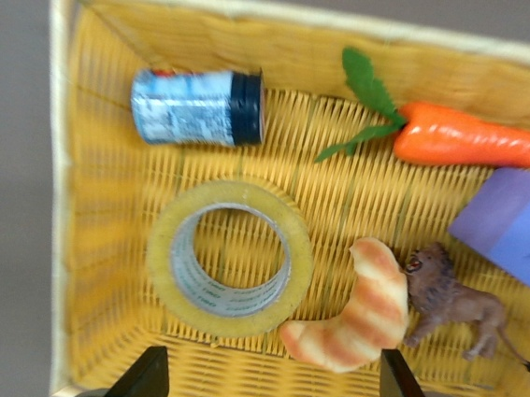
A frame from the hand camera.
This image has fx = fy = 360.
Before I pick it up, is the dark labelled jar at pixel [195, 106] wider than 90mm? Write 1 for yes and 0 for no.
0
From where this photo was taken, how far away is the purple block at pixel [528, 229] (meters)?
0.223m.
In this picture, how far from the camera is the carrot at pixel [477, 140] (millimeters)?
240mm.
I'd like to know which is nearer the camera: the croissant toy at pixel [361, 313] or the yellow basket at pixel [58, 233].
The yellow basket.
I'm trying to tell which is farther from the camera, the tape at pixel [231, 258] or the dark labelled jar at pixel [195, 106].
The tape.
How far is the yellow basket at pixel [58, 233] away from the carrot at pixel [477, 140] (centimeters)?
28.1cm.
